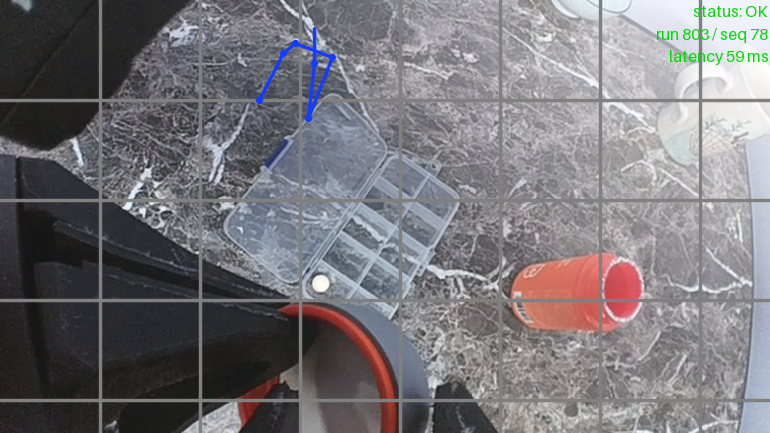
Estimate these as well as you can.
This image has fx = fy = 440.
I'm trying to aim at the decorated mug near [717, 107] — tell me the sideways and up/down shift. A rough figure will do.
35 centimetres right, then 1 centimetre up
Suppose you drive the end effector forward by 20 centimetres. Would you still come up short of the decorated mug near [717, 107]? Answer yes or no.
yes
